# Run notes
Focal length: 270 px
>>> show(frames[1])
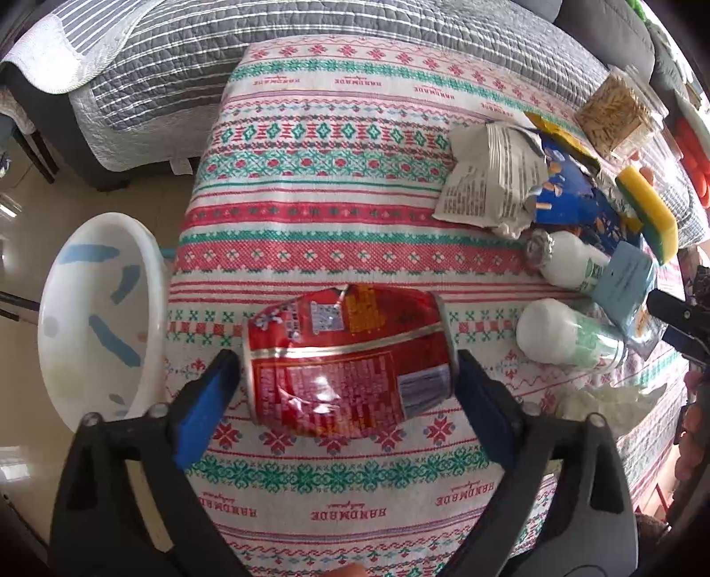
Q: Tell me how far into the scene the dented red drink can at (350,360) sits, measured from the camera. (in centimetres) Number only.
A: 9.8
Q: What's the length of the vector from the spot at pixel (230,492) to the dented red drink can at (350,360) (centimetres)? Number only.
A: 10.9
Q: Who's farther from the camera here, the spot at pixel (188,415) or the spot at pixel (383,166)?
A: spot at pixel (383,166)
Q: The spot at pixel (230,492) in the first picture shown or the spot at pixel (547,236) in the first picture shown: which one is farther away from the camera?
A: spot at pixel (547,236) in the first picture shown
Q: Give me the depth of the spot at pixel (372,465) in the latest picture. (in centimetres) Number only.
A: 11.9
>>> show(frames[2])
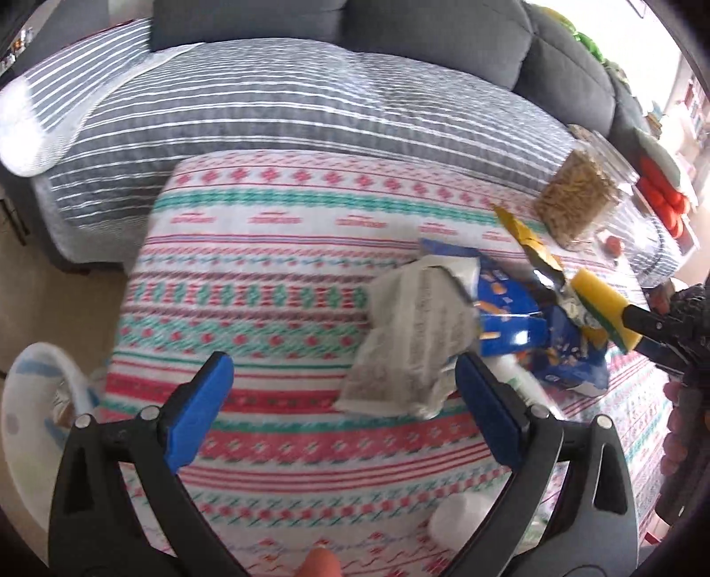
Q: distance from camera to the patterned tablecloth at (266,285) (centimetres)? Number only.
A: 17.8
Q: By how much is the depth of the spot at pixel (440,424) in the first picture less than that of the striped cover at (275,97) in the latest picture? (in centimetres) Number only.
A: 11.8
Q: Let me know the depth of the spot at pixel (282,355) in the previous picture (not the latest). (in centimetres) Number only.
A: 9.5
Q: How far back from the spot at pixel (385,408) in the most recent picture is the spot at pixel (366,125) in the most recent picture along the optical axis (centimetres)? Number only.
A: 13.2
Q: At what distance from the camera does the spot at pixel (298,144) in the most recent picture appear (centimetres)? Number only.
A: 26.2
